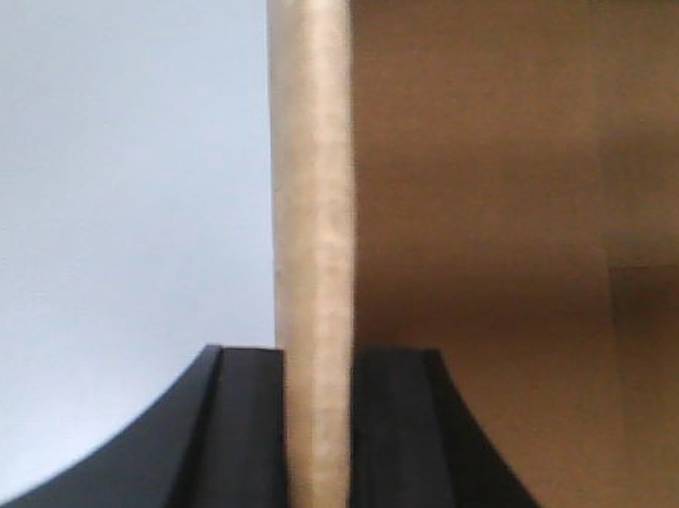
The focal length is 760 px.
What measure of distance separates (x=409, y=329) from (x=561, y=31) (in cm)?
15.5

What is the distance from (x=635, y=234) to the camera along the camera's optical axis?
35.1cm

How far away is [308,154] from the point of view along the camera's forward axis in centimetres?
9.9

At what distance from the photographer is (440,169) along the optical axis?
1.101 feet

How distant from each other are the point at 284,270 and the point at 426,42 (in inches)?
10.22

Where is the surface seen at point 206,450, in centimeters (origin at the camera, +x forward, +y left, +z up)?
(8.9, 1.6, -2.3)

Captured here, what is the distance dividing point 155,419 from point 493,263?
0.260 metres

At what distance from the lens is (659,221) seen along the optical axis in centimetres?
35.1

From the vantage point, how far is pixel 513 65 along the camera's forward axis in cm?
34.6

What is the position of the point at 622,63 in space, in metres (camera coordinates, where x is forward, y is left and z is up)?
(0.356, -0.130, 0.088)

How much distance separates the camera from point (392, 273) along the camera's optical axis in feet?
1.119

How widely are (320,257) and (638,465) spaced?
291mm

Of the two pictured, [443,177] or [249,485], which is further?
[443,177]

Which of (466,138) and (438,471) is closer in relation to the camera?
(438,471)

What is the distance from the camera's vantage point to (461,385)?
338 millimetres

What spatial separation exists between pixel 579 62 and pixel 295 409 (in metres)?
0.304

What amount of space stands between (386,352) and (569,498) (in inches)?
10.12

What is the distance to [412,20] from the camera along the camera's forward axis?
0.342 metres

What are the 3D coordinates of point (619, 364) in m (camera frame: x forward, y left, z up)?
(0.344, -0.123, -0.049)

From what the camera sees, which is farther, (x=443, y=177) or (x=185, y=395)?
(x=443, y=177)

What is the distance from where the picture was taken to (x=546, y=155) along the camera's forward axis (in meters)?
0.344
